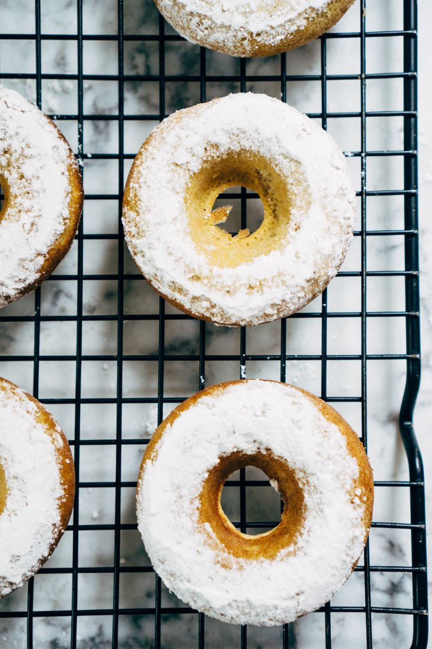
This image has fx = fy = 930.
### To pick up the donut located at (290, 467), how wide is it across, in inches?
3.1 in

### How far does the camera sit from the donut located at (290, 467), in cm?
30.8 cm

